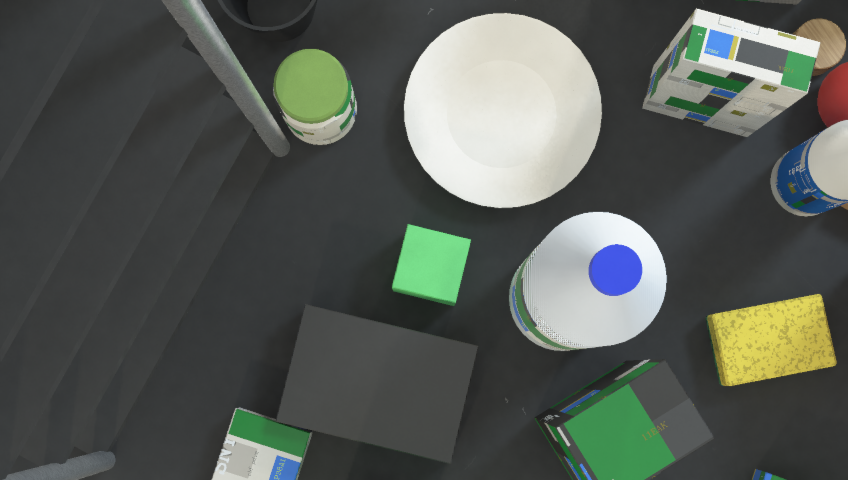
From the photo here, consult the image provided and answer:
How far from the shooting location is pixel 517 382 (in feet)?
3.432

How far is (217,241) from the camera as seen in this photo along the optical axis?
3.433 feet

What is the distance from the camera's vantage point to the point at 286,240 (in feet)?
3.473

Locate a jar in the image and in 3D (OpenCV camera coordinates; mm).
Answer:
(315, 96), at (-84, -111, 971)

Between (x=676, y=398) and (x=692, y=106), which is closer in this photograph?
(x=676, y=398)

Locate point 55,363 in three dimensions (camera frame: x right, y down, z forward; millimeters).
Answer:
(-228, 76, 777)

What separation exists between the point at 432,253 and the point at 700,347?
24.1cm

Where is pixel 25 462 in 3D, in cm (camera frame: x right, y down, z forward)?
(-33.0, 18.4, 104.1)

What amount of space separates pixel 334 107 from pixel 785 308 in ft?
1.311

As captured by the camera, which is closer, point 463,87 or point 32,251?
point 32,251

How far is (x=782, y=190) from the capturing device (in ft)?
3.392

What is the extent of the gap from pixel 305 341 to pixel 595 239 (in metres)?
0.312

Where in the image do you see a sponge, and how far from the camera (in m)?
(770, 340), 1.021 m

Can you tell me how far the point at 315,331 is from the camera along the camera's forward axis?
1.009m

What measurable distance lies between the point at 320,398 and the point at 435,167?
0.697 feet

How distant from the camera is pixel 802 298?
3.363ft

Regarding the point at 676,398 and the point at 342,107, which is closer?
the point at 676,398

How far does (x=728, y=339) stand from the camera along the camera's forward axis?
102.1cm

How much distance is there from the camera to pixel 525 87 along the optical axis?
1.067 metres
